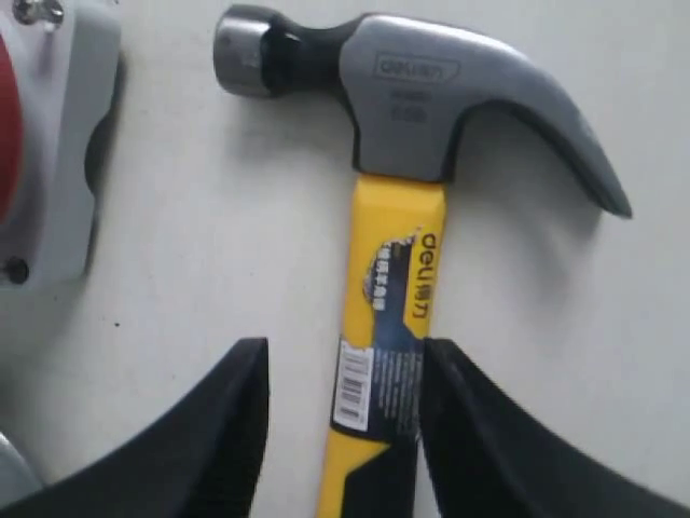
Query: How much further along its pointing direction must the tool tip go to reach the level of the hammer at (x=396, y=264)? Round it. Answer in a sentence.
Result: The hammer at (x=396, y=264) lies ahead of the gripper tips, along the gripper axis, by 2 cm.
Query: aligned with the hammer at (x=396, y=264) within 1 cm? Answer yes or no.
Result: No.
